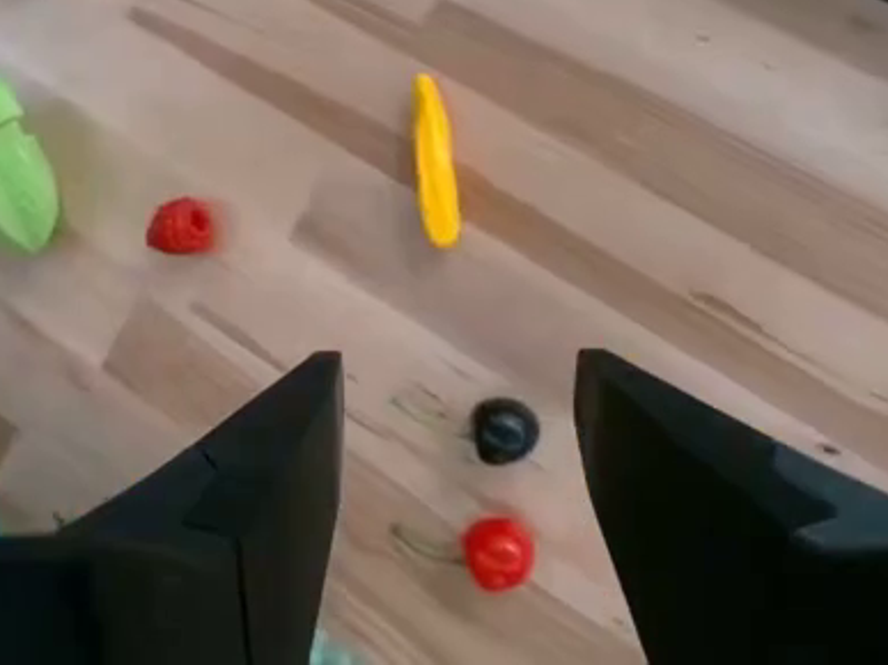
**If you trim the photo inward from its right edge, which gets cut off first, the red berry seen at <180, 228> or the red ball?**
the red ball

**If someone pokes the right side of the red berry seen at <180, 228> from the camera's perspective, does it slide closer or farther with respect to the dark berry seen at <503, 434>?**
farther

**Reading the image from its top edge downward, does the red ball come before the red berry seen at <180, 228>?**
no

